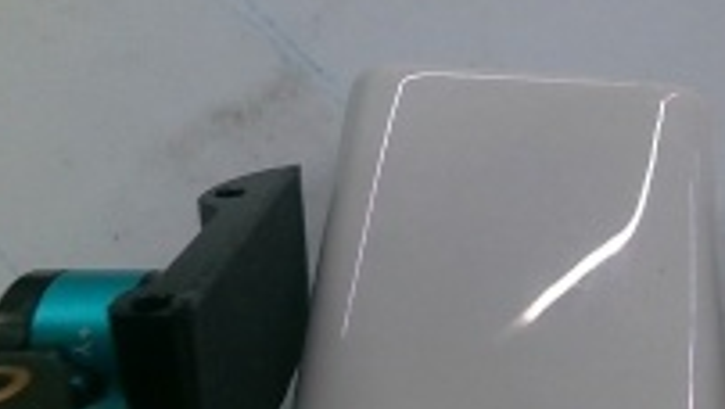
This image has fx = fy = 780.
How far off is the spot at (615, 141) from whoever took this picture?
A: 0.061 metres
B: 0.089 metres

B

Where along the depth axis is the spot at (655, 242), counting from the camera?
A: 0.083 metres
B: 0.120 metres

A

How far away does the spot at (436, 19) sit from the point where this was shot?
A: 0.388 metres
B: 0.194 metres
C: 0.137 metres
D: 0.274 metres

C

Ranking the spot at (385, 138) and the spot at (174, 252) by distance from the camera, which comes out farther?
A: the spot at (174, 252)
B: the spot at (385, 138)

A

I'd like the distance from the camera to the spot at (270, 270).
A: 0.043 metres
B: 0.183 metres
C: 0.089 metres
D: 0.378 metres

C

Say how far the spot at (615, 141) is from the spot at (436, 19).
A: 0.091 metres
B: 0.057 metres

B

